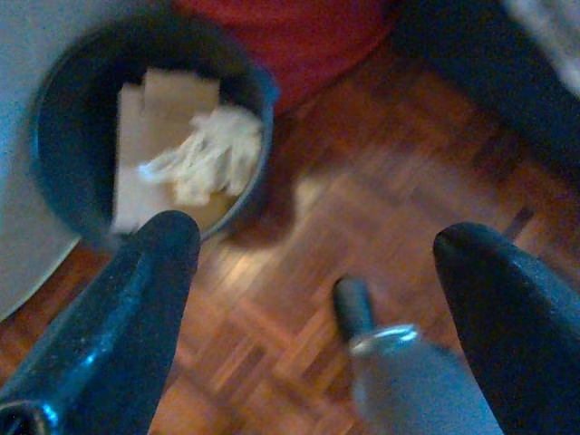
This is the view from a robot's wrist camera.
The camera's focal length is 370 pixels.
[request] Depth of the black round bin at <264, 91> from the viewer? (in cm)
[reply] 42.3 cm
